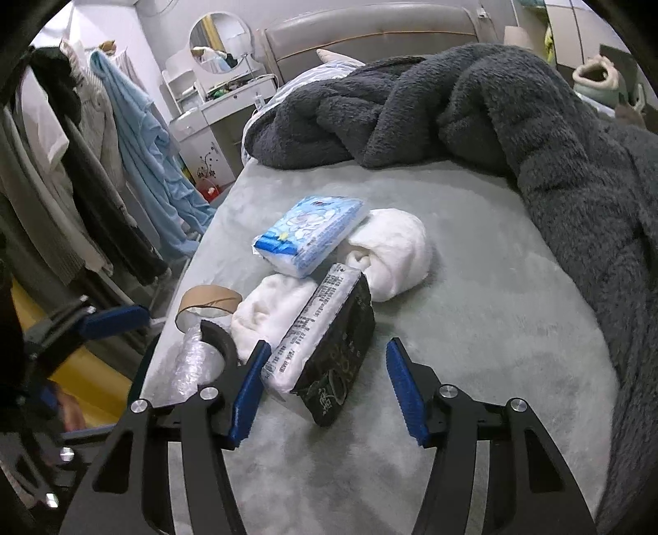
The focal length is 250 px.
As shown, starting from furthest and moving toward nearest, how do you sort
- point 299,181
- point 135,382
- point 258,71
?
point 258,71 > point 135,382 > point 299,181

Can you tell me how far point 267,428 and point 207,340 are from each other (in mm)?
68

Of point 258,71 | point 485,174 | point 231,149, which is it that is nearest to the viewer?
point 485,174

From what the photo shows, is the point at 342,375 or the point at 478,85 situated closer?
the point at 342,375

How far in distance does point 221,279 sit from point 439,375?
215mm

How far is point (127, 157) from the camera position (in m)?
0.731

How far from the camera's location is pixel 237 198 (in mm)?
392

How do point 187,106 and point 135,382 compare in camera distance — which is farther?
point 187,106

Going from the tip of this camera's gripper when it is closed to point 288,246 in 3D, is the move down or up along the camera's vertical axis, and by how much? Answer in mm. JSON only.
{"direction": "up", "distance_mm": 57}

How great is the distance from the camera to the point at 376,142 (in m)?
0.290

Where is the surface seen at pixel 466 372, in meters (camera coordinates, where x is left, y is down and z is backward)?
(-0.077, 0.053, -0.120)

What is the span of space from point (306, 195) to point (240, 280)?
14.6cm

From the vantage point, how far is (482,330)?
0.433 ft

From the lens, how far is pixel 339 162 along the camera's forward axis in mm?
364

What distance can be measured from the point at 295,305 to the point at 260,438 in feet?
0.279

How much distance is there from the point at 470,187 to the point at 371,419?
24.8 cm

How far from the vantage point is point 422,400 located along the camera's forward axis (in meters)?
0.073

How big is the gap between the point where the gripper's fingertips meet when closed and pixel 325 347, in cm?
2.3

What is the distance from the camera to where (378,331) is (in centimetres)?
15.5

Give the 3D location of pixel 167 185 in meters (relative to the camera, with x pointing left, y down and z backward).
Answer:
(0.791, -0.448, -0.995)

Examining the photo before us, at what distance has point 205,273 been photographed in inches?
10.45

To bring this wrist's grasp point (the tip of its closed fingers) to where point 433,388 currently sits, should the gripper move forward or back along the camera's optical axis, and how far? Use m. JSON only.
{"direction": "back", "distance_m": 0.051}

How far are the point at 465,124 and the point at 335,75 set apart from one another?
32.36 inches

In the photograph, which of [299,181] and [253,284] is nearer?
[253,284]

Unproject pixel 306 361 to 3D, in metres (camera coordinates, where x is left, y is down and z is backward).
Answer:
(0.009, 0.034, -0.099)

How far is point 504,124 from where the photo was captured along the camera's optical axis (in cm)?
15.3

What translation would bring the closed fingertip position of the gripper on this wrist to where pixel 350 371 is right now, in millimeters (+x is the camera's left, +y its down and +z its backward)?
(-11, 14, 0)
